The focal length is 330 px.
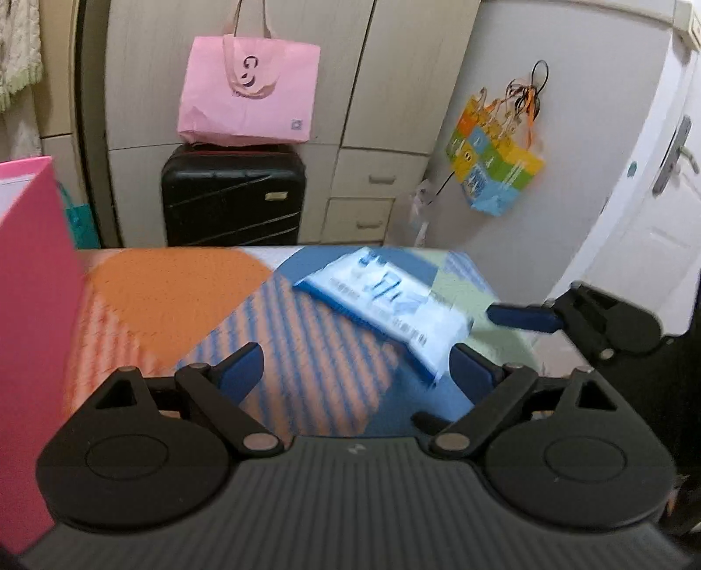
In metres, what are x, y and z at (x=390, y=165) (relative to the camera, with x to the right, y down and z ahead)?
(0.122, -0.351, 1.054)

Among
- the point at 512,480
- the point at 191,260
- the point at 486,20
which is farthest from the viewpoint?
the point at 486,20

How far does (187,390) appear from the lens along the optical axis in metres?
0.075

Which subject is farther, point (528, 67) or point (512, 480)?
point (528, 67)

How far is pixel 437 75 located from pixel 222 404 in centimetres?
106.4

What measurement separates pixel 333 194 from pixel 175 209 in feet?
1.752

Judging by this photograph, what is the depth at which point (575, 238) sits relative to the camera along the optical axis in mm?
584

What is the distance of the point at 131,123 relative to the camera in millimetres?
648

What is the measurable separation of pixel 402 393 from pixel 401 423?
0.023m

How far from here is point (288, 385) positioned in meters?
0.187

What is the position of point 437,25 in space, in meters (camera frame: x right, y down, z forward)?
(0.248, -0.726, 0.745)

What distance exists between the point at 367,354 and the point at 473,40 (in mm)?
1077

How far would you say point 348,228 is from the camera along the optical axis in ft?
3.867

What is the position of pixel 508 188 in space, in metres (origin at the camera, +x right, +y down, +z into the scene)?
(0.363, -0.192, 0.691)

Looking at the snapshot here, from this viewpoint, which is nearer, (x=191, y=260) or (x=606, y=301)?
(x=606, y=301)

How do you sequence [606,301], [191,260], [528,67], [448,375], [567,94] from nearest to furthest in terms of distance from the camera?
[606,301] < [448,375] < [191,260] < [567,94] < [528,67]

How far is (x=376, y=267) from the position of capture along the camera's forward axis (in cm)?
26.2

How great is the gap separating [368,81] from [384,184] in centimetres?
37.1

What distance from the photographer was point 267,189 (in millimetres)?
704

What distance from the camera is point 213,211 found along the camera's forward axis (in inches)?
27.08

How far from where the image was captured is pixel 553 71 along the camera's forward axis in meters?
0.574

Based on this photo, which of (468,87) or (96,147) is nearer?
(96,147)

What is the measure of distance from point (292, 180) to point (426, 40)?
0.592 meters
